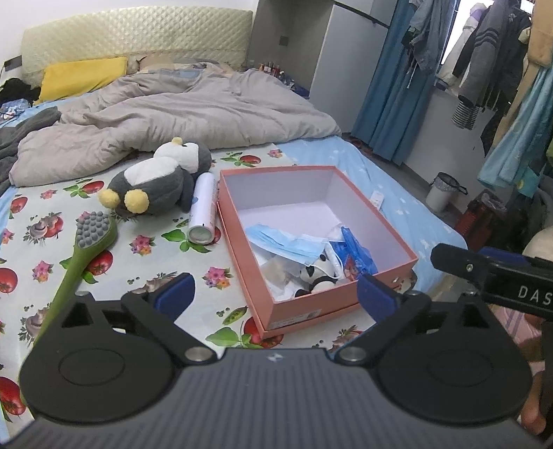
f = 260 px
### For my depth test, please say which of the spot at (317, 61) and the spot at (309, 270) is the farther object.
The spot at (317, 61) is the farther one.

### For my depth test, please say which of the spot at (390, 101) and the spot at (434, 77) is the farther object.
The spot at (390, 101) is the farther one.

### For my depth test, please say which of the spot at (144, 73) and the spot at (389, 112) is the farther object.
The spot at (389, 112) is the farther one.

